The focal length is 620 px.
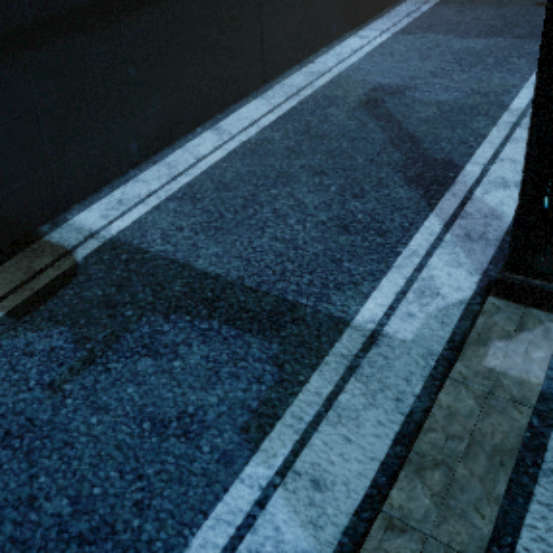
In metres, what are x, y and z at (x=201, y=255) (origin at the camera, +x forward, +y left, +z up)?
(6.31, 0.80, 0.24)

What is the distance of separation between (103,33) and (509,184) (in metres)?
4.89

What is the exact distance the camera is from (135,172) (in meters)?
7.88

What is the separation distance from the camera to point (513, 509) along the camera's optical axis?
4.19 meters

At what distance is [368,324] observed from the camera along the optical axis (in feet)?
17.9

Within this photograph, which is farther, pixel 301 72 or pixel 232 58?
pixel 301 72

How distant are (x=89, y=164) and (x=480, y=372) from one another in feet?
15.6

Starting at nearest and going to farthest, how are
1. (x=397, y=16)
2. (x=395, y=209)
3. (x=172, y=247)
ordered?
1. (x=172, y=247)
2. (x=395, y=209)
3. (x=397, y=16)

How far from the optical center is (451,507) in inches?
163

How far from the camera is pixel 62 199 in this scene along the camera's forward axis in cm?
695

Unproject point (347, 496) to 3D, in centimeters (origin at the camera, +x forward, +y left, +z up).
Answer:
(423, -39, -133)

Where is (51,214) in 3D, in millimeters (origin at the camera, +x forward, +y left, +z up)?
(6867, 2655, 723)

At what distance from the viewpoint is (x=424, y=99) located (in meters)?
9.38

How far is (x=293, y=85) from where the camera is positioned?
10.2 m

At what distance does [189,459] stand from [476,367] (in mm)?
2224

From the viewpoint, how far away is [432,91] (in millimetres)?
9620

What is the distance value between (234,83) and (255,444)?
6478 mm

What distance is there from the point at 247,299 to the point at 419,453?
198 centimetres

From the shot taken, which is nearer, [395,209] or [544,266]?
[544,266]

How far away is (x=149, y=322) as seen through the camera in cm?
550

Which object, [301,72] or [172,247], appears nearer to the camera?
[172,247]

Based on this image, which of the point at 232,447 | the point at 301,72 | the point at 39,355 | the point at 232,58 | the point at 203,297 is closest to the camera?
the point at 232,447

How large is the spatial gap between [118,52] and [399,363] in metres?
4.78
